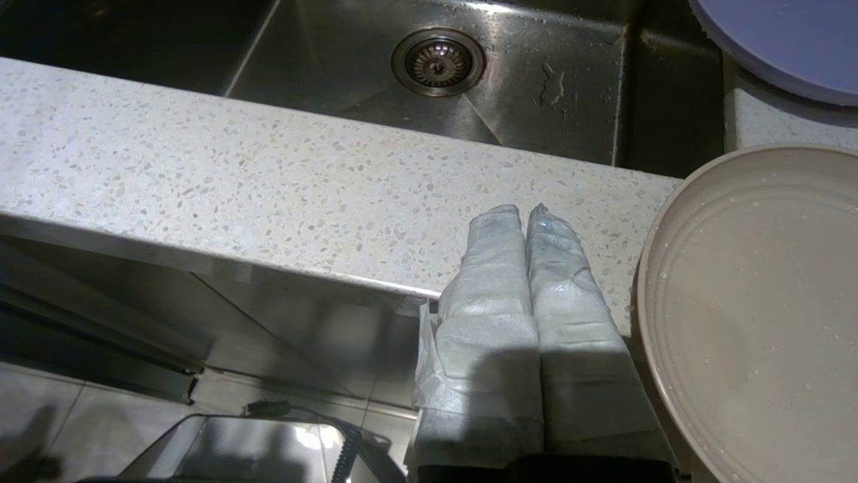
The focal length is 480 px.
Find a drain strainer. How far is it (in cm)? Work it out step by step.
Position in the image: (438, 61)
Endpoints: (392, 62), (484, 62)
Size in the image = 484 − 392 = 92 px
True size ≈ 11.4 cm
Depth = focal length × true size / size in the image = 480 × 11.4 / 92 = 59.5 cm
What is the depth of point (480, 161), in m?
0.269
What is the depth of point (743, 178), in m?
0.255
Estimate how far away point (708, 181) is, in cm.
24.6
